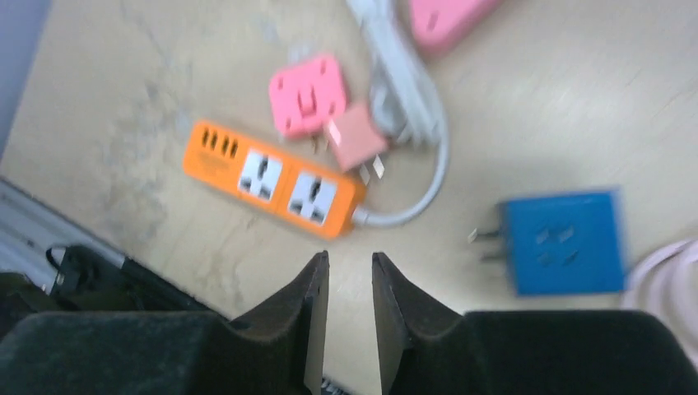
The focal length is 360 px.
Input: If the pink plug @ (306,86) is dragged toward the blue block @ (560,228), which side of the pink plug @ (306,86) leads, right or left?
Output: right
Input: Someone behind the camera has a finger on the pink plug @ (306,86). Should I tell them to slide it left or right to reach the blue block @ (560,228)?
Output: right
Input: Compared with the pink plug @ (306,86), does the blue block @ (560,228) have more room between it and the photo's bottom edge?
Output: no
